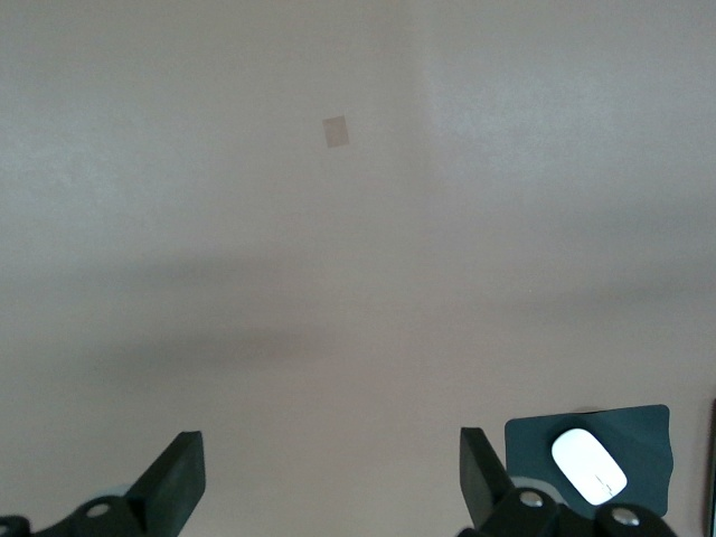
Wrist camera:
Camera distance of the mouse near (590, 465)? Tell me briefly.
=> The scene depth at the mouse near (590, 465) is 51.9 cm.
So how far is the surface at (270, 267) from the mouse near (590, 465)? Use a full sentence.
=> The 3D distance between the surface at (270, 267) and the mouse near (590, 465) comes to 44.8 cm.
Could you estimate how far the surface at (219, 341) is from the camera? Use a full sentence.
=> From the look of it, the surface at (219, 341) is 49.9 cm from the camera.
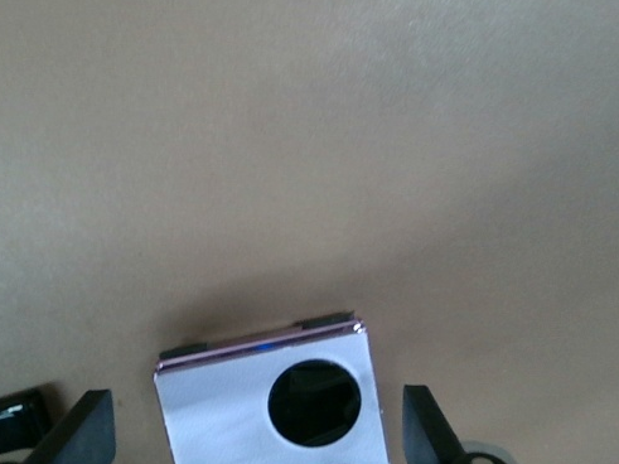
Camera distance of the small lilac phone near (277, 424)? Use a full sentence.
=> The scene depth at the small lilac phone near (277, 424) is 17.0 cm.
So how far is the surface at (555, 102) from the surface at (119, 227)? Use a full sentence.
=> The 3D distance between the surface at (555, 102) and the surface at (119, 227) comes to 16.2 cm.
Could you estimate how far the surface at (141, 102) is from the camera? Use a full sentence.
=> From the look of it, the surface at (141, 102) is 16.1 cm from the camera.
